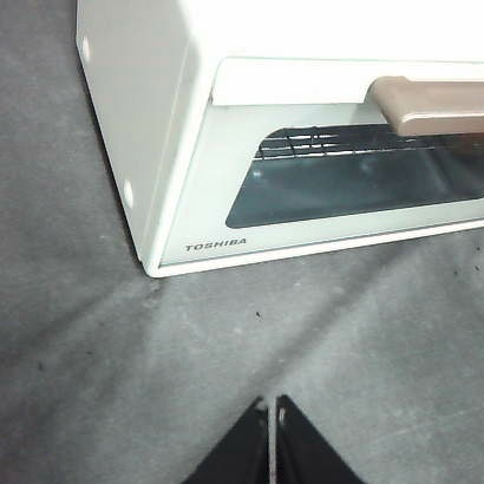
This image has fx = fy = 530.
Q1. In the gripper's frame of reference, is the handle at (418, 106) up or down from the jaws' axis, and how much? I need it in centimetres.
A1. 6.1 up

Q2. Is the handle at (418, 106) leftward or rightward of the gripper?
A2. right

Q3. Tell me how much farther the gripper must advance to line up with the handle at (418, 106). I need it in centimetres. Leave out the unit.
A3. 13.8

